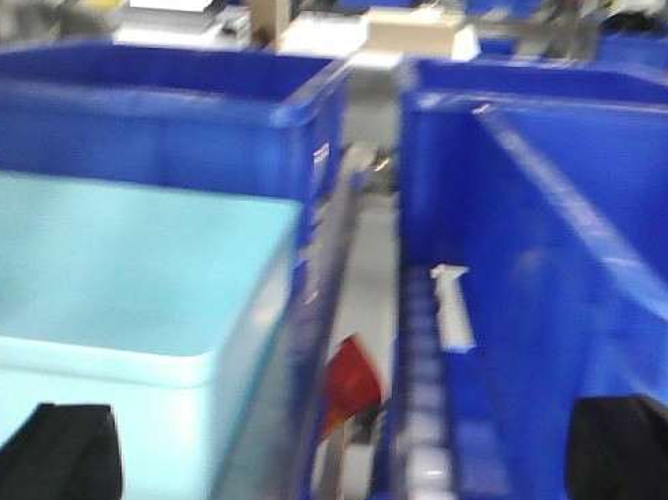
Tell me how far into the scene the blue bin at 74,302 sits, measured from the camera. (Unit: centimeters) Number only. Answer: 50.7
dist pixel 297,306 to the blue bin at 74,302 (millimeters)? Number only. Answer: 166
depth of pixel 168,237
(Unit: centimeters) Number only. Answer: 51.0
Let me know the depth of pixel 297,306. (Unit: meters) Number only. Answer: 0.523
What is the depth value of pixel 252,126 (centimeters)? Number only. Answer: 51.7
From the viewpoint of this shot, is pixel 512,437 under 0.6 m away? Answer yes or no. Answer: Yes.
